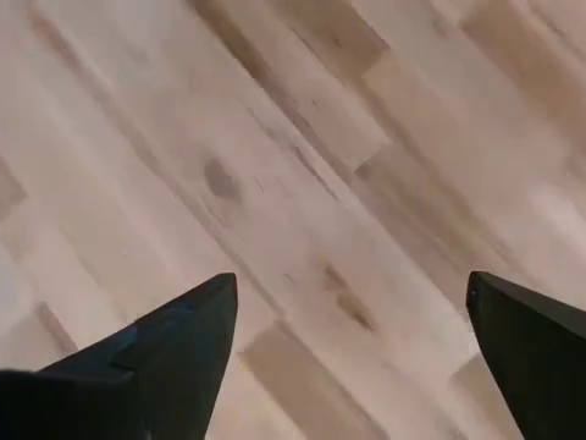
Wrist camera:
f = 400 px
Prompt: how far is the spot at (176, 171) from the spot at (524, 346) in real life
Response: 25.9 centimeters.

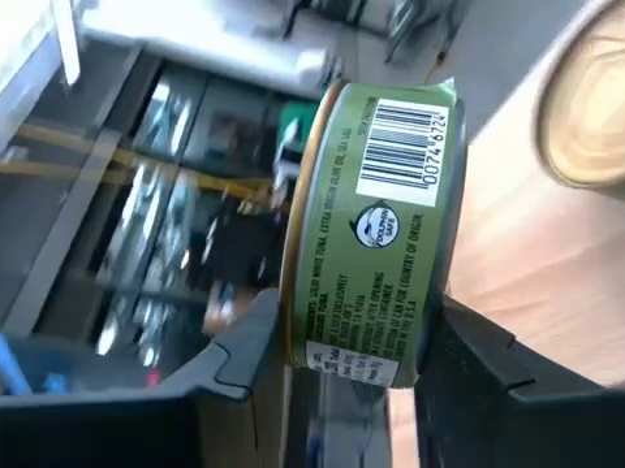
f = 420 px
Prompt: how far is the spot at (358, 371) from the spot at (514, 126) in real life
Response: 25.1 centimeters.

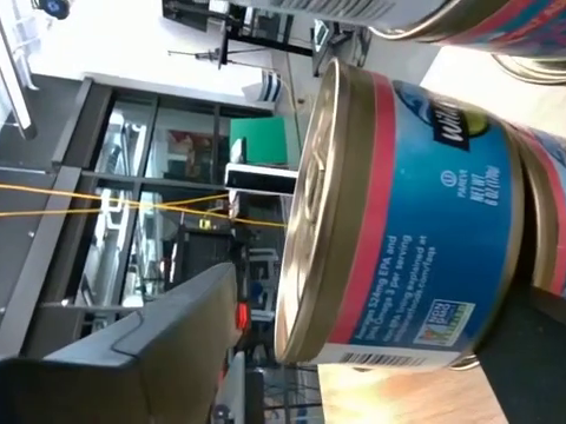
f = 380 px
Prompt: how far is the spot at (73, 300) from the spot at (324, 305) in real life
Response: 392.3 centimeters.

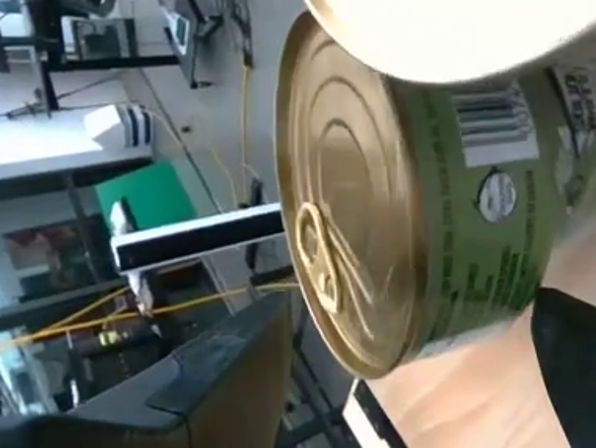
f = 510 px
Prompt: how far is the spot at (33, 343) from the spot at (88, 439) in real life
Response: 399.1 centimeters.

